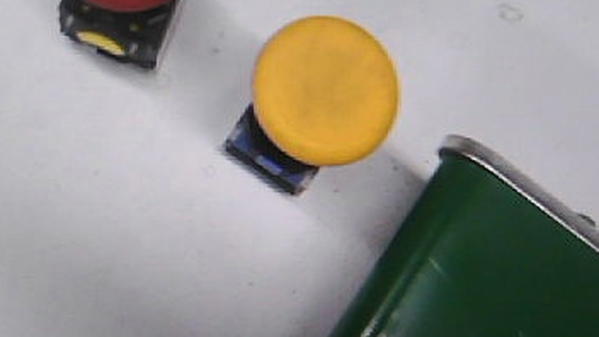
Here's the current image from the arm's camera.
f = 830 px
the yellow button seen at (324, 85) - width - 37 millimeters.
